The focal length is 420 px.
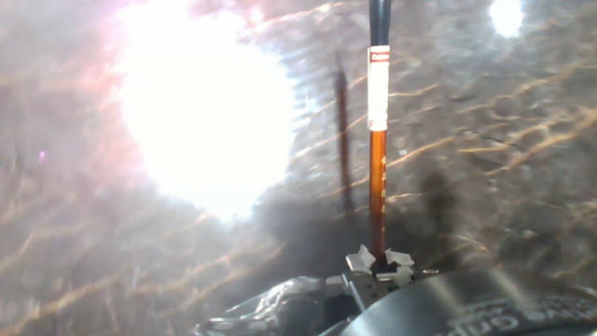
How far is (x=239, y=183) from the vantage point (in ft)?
0.99

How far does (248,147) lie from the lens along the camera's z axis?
0.30 meters

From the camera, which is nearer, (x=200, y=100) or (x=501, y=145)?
(x=200, y=100)

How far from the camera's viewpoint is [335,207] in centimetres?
31.0

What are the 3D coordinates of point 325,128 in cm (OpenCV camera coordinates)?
(1.5, -3.1, 30.7)

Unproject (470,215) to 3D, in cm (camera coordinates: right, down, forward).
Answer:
(12.6, 3.4, 32.2)

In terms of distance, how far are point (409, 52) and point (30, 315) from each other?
323 millimetres

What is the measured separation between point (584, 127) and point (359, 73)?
183 mm

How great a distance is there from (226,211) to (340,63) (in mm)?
135

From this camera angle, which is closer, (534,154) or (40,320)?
(40,320)

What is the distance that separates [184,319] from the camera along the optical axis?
0.30 m

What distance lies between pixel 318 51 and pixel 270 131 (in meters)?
0.07

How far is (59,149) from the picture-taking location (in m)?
0.29

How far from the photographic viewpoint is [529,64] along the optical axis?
0.32 meters

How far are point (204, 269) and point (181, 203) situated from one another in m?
0.05

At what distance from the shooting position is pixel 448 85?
1.036 ft

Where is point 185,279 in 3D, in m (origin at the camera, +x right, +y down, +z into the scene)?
(-0.084, 0.077, 0.299)

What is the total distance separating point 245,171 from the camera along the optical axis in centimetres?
30.1

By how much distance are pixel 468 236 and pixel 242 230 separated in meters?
0.17

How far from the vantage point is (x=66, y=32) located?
284 millimetres

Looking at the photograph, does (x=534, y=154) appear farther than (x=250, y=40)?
Yes
